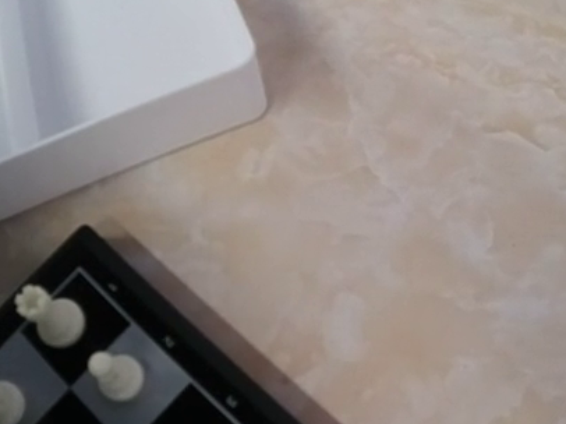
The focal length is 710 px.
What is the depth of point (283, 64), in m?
0.307
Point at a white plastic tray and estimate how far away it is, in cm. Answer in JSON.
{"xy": [88, 46], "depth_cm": 31.9}
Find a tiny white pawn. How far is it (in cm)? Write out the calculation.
Location: (119, 374)
Endpoints: (116, 354), (116, 400)
Size in the image = 400 − 354 = 46 px
Actual size ≈ 1.6 cm
Depth = focal length × actual size ÷ size in the image = 710 × 1.6 ÷ 46 = 24.7 cm
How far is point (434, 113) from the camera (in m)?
0.291
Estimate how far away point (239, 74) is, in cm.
26.6
